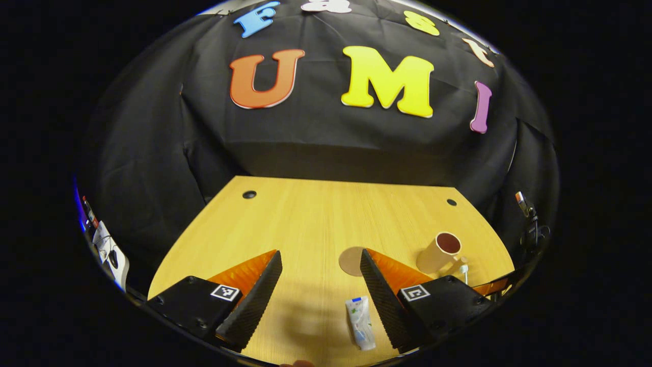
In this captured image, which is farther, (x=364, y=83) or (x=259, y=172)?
(x=259, y=172)

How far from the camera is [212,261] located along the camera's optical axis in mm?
284

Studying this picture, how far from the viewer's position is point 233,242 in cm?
35.3

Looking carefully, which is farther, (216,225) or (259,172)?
(259,172)

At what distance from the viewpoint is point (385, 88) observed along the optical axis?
16.26 inches

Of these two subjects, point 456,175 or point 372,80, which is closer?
point 372,80

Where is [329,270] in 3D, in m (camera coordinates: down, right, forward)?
(0.203, 0.007, 0.307)

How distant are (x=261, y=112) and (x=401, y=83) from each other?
1.639 ft

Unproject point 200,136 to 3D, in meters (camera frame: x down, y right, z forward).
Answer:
(-0.248, -0.545, 0.520)

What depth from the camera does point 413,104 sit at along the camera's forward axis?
435 millimetres

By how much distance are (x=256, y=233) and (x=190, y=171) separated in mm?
542

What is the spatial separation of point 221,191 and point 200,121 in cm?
35.9

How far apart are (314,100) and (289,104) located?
0.291ft

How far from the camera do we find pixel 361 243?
15.03 inches

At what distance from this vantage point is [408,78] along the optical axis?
1.228 ft

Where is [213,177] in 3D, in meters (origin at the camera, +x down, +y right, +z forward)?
(-0.051, -0.535, 0.640)

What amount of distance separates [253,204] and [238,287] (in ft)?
1.553

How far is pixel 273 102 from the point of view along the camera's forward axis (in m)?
0.473

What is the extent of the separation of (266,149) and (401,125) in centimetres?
49.3

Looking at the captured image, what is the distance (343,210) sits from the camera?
1.655ft

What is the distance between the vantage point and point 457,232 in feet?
1.274
